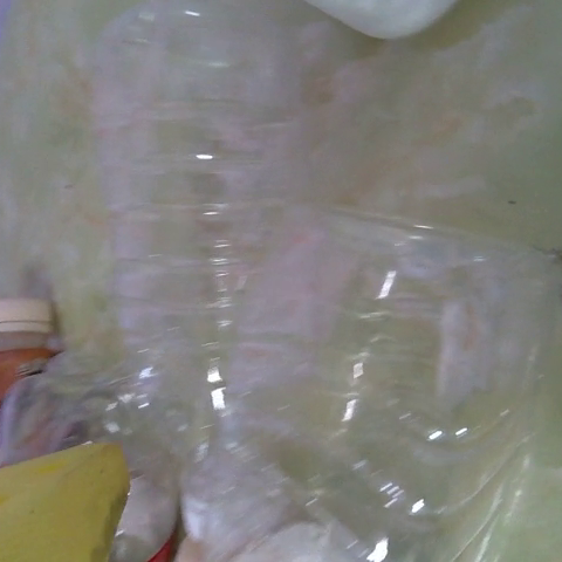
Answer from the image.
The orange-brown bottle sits 21.8 cm from the gripper's fingertips.
